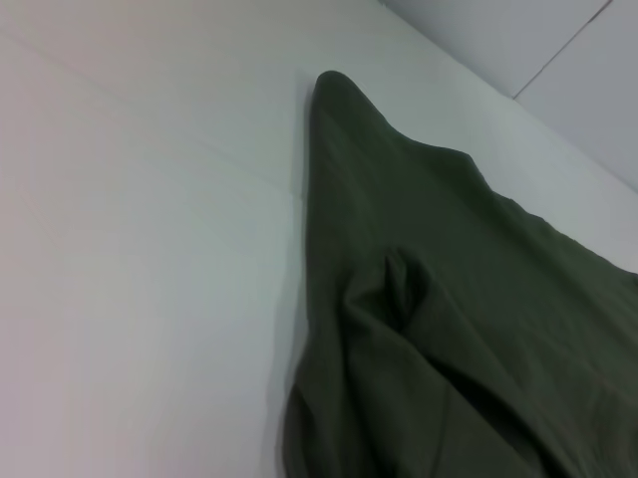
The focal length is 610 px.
Q1. Distance of the point at (385, 42) from the lens in inches?
A1. 28 in.

Q2. Guess how far the point at (285, 405) is from the lens. Give it in inches.
A2. 9 in.

Q3. Estimate the distance from the camera to the point at (44, 77). Give it in inches.
A3. 11 in.

Q4. Given 4 in, is the point at (235, 324) nearer the camera than that?
A4. No.

Q5. Work out how far the point at (473, 184) is from the camera's viewpoint. Give it in inches.
A5. 21 in.

